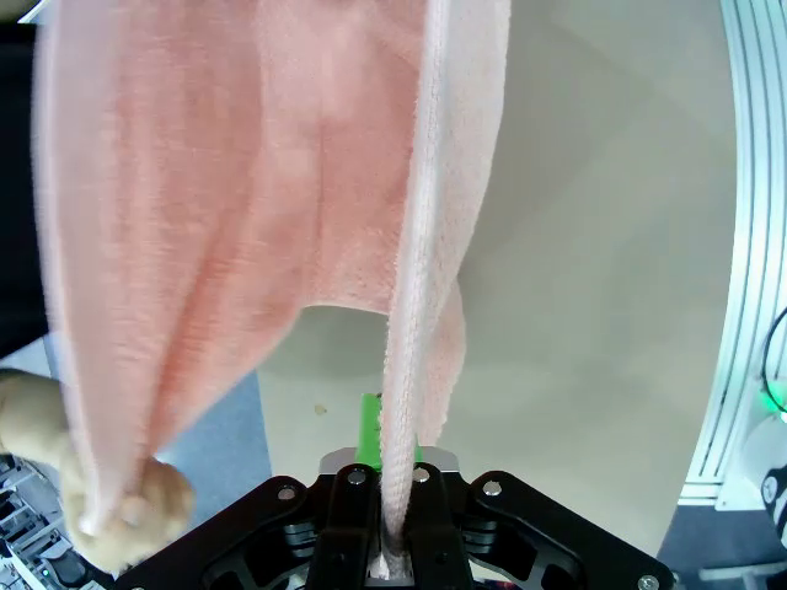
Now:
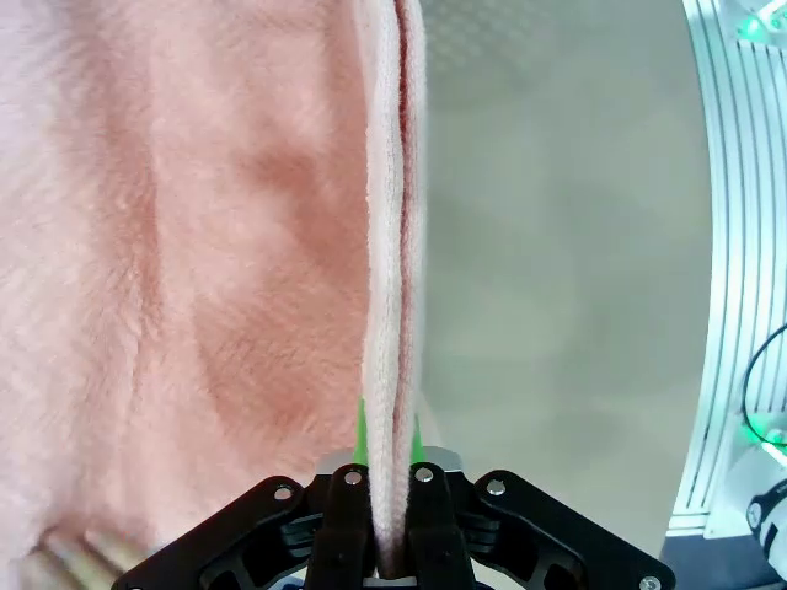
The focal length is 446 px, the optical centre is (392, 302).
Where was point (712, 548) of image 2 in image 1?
[722, 521]
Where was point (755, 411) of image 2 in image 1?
[775, 377]
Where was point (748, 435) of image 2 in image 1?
[766, 403]
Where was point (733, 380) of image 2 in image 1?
[754, 342]
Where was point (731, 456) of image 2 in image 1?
[748, 423]
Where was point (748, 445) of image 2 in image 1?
[766, 414]
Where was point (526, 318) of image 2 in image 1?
[534, 258]
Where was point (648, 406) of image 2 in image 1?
[664, 361]
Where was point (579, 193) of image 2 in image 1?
[593, 124]
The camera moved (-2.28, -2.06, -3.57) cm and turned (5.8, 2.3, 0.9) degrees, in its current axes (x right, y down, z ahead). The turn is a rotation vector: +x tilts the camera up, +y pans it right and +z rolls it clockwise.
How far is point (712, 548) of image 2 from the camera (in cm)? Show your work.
Same point in image 1: (722, 521)
Lens distortion: too large to triangulate
Estimated depth ≈ 70.7 cm
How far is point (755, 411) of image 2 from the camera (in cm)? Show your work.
Same point in image 1: (775, 377)
Lens distortion: too large to triangulate
Estimated depth ≈ 53.4 cm
